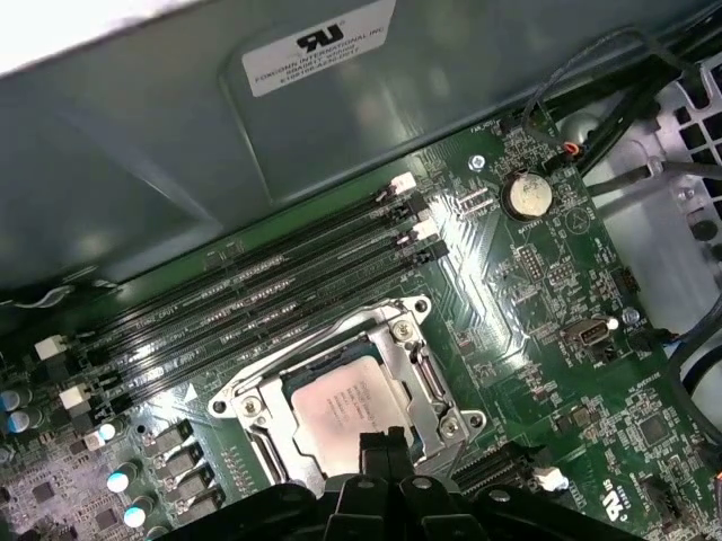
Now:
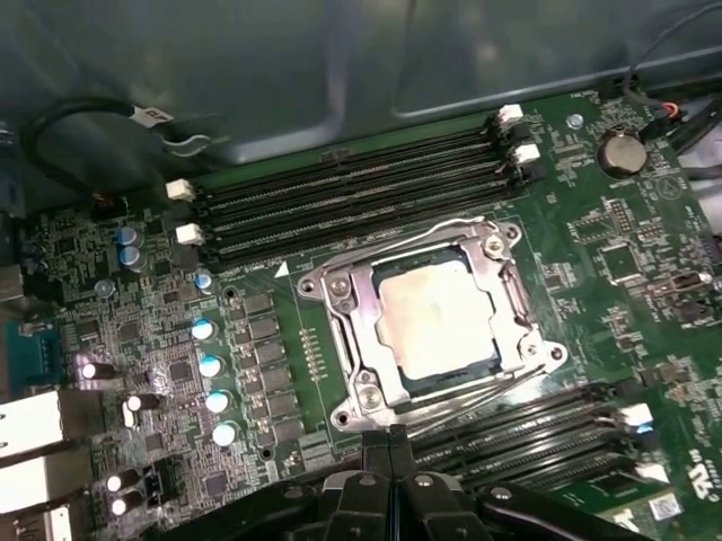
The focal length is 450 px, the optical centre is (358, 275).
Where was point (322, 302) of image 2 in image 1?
[237, 420]
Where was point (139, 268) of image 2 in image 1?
[35, 425]
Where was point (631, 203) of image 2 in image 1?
[540, 246]
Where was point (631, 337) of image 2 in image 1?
[546, 388]
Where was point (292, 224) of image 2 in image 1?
[190, 345]
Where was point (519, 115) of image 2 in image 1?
[412, 185]
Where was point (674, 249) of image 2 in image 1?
[584, 288]
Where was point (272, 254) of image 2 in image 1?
[175, 380]
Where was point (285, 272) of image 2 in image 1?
[194, 395]
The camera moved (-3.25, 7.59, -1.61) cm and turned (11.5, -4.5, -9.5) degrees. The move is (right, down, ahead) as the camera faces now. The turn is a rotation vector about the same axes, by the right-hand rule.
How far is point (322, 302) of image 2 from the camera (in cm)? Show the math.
In image 1: (237, 420)
Lens distortion: small
Corrected for the turn = (237, 420) rotated by (-11.5, 4.5, 9.5) degrees = (234, 502)
Shift in y = 502 − 302 = 200 px
Pixels from centre = 502 − 275 = 227 px
Depth = (focal length × move down − pixels from centre × move ahead) ÷ shift = (450 × 7.59 − 227 × (-1.61)) ÷ 200 = (3415.5 − (-365.47)) ÷ 200 = 3780.97 ÷ 200 = 18.9 cm
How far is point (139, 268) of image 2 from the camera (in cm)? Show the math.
In image 1: (35, 425)
Lens distortion: small
Corrected for the turn = (35, 425) rotated by (-11.5, 4.5, 9.5) degrees = (36, 465)
Shift in y = 465 − 268 = 197 px
Pixels from centre = 465 − 275 = 190 px
Depth = (focal length × move down − pixels from centre × move ahead) ÷ shift = (450 × 7.59 − 190 × (-1.61)) ÷ 197 = (3415.5 − (-305.9)) ÷ 197 = 3721.4 ÷ 197 = 18.9 cm
